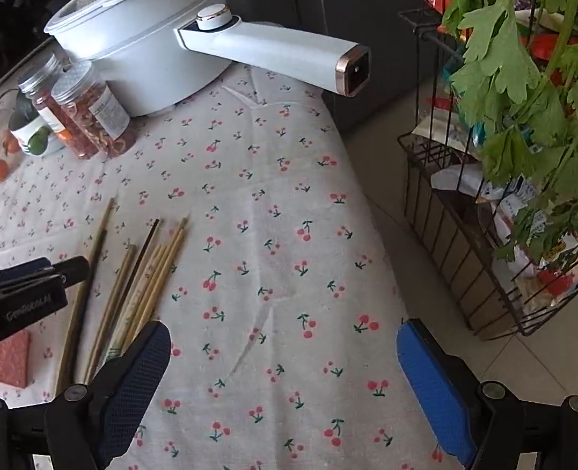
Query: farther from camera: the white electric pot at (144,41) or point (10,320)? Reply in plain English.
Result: The more distant is the white electric pot at (144,41).
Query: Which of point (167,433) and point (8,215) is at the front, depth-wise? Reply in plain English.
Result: point (167,433)
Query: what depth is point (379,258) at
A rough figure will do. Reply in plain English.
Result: It's roughly 25 centimeters from the lens.
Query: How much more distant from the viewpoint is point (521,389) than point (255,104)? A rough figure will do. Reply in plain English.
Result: That's about 6 centimeters.
